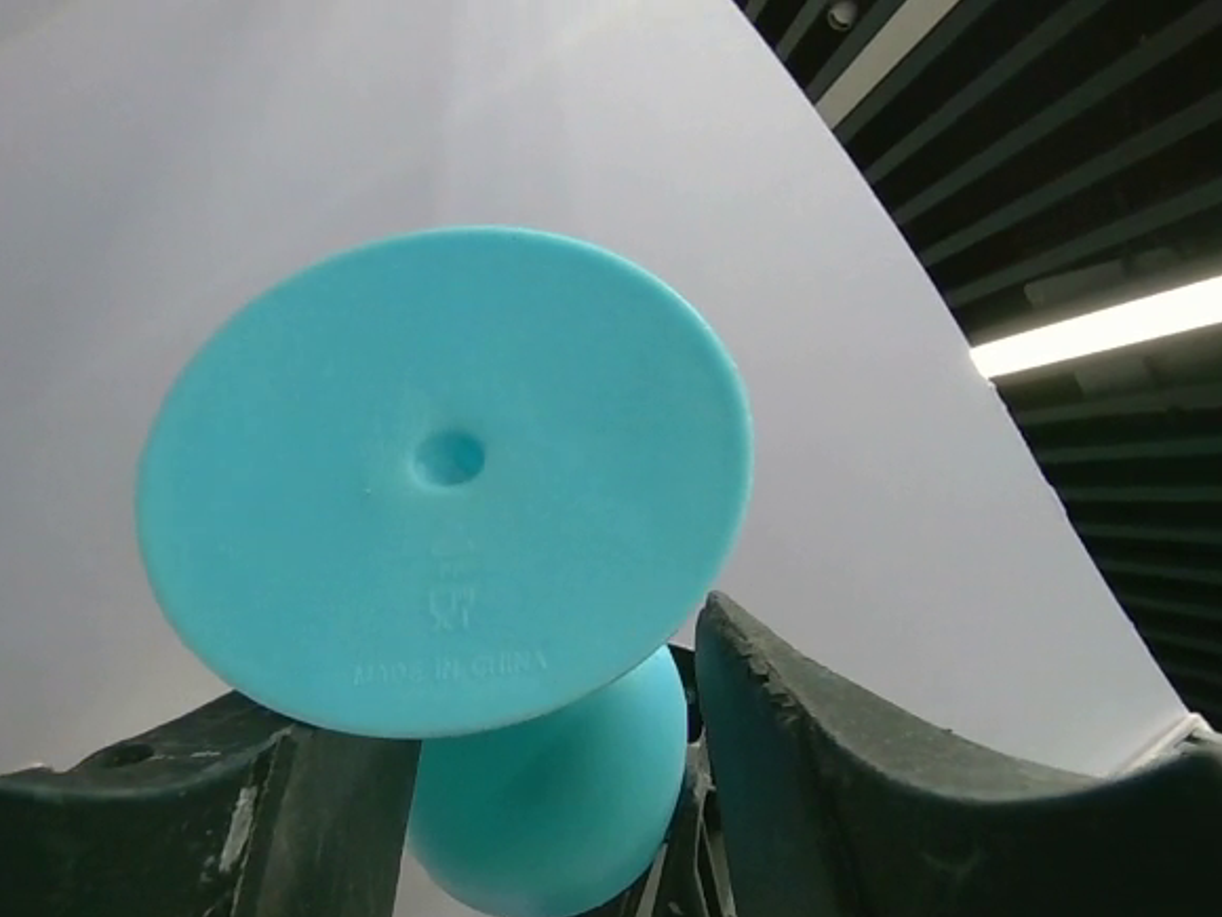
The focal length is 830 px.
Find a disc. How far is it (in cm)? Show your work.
Location: (443, 481)
Edges: (142, 547), (746, 418)
Span in the image = sqrt((746 - 142)^2 + (547 - 418)^2) = 618 px
True span: about 7.1 cm
Distance from the camera = focal length * true span / span in the image = 830 * 7.1 / 618 = 9.5 cm
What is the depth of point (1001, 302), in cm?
301.3
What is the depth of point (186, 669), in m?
0.618
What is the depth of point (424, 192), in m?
0.630
